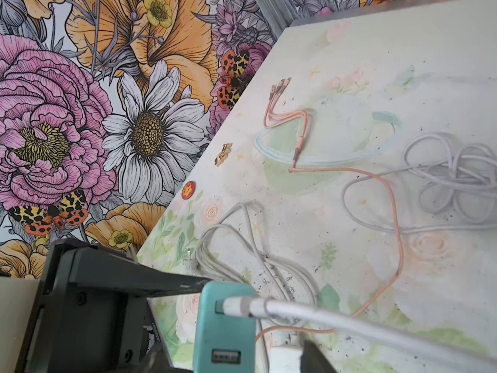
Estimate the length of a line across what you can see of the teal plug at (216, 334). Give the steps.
Actual size ~ 2.6 cm
Endpoints: (196, 334), (255, 336)
Apparent size = sqrt((255 - 196)**2 + (336 - 334)**2) = 59 px
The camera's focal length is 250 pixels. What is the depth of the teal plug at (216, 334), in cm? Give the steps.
Depth = focal length * actual size / apparent size = 250 * 2.6 / 59 = 11.0 cm
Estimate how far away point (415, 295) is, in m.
0.263
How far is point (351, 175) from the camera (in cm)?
36.5
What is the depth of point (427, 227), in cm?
27.8
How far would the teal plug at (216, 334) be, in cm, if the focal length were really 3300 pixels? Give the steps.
Depth = focal length * actual size / apparent size = 3300 * 2.6 / 59 = 145.4 cm
